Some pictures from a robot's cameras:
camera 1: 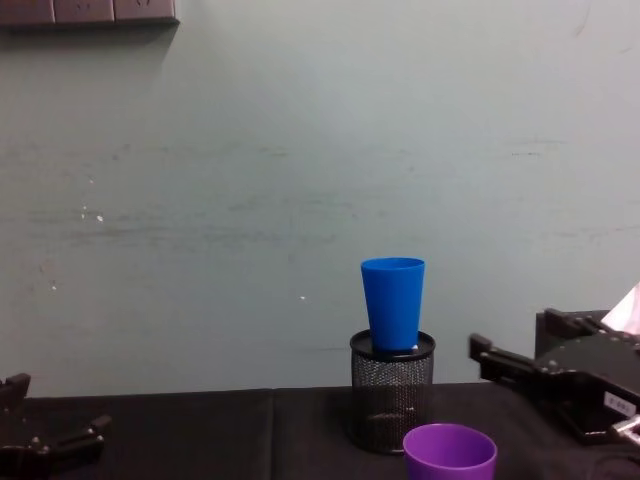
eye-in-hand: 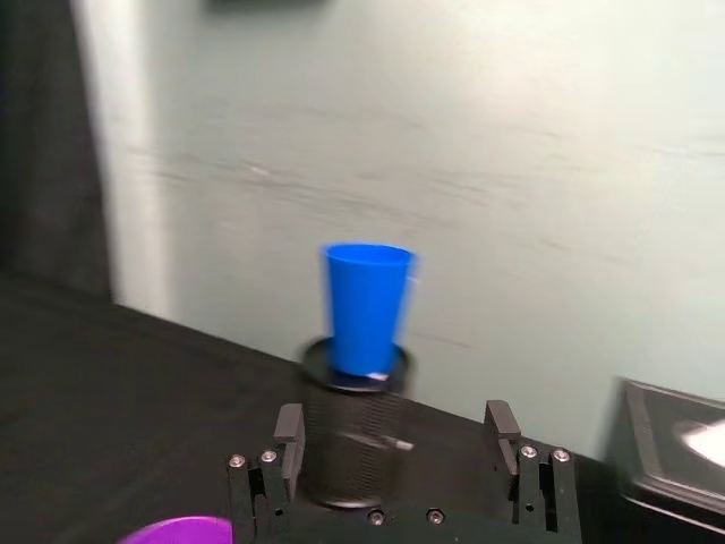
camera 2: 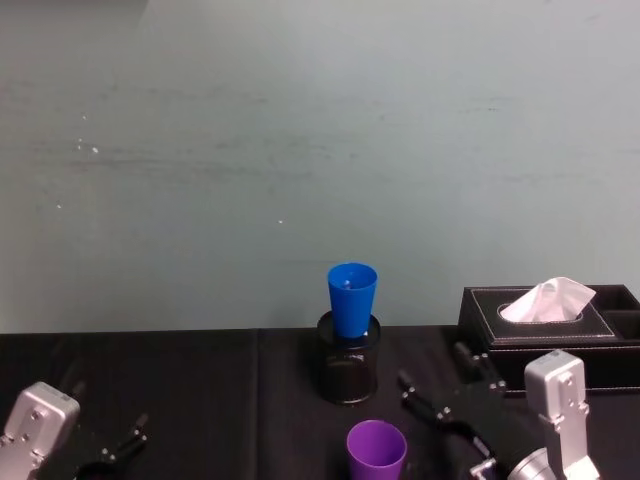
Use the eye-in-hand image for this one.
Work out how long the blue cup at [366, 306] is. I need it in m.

0.097

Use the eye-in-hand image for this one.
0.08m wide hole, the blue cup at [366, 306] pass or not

yes

